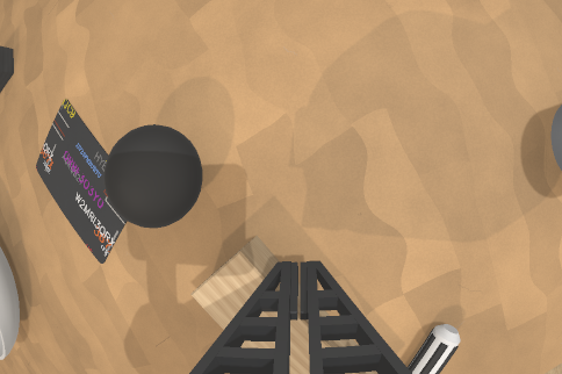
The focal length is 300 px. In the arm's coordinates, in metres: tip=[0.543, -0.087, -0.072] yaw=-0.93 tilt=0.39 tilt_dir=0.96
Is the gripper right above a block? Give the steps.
Block: at (5, 76)
Going straight down, the gripper lands at: (304, 251)
Gap right in the image: about -0.225 m
Gap up in the image: about 0.119 m
Image right, in the arm's axes = (cos(yaw), sin(yaw)) = (cos(-0.93), sin(-0.93)) = (0.598, -0.802)
Image up, in the arm's axes = (-sin(yaw), cos(yaw)) = (0.802, 0.598)
Move = gap right * image right + gap up * image up = -0.225 * (0.598, -0.802) + 0.119 * (0.802, 0.598) = (-0.039, 0.252) m
Target = tip + move = (0.543, -0.087) + (-0.039, 0.252) = (0.504, 0.165) m
Length of the move = sqrt((-0.039)^2 + 0.252^2) = 0.255 m
Lined up (within 0.02 m)? 0.255 >= 0.02, so no
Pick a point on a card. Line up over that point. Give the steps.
Card: at (79, 181)
Going straight down, the gripper lands at: (304, 251)
Gap right in the image: about -0.126 m
Gap up in the image: about 0.033 m
Image right, in the arm's axes = (cos(yaw), sin(yaw)) = (cos(-0.93), sin(-0.93)) = (0.598, -0.802)
Image up, in the arm's axes = (-sin(yaw), cos(yaw)) = (0.802, 0.598)
Move = gap right * image right + gap up * image up = -0.126 * (0.598, -0.802) + 0.033 * (0.802, 0.598) = (-0.049, 0.121) m
Target = tip + move = (0.543, -0.087) + (-0.049, 0.121) = (0.494, 0.034) m
Length of the move = sqrt((-0.049)^2 + 0.121^2) = 0.131 m
Lined up before the move (within 0.02 m)? 0.131 >= 0.02, so no
